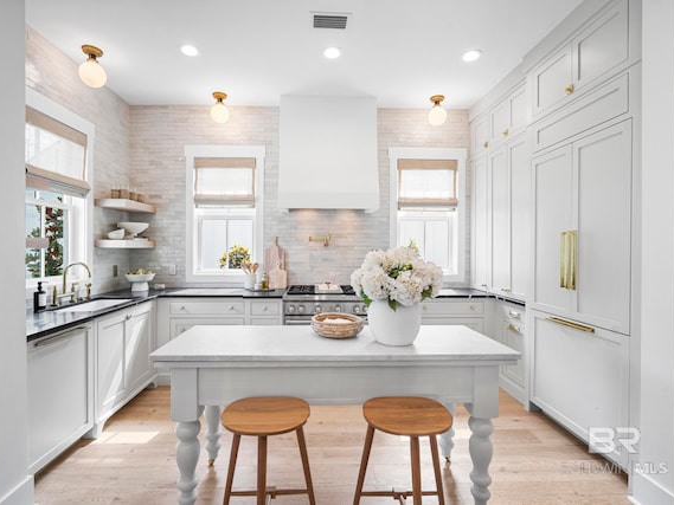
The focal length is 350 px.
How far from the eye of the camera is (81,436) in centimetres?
240

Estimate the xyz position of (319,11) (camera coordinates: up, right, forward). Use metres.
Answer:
(1.72, -0.13, 2.47)

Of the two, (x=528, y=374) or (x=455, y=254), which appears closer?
(x=528, y=374)

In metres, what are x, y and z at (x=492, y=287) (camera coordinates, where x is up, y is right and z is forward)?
(-0.38, 1.63, 3.70)

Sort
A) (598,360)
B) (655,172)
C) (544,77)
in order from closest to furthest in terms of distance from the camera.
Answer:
(655,172)
(598,360)
(544,77)

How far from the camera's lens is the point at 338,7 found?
2.44 metres

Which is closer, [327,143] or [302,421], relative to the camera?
[302,421]

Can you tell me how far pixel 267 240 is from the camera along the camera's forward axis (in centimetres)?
413

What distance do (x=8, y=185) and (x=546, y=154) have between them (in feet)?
11.4

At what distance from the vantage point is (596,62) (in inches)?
90.3

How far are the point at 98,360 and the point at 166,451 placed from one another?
831 mm

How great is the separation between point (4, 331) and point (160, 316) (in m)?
1.82

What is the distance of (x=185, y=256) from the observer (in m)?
4.04

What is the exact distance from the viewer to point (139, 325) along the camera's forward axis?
3103mm

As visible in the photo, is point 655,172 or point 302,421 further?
point 655,172

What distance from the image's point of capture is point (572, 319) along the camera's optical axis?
8.16 feet

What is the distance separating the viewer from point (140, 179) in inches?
158

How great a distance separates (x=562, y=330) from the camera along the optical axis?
262 centimetres

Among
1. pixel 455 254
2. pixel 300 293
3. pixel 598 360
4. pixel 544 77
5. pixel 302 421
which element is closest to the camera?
pixel 302 421

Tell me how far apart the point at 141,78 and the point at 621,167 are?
13.3 ft

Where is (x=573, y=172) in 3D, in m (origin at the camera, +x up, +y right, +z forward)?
(0.56, 1.65, 2.47)

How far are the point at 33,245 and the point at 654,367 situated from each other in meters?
3.57

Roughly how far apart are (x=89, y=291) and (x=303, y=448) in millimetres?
2579
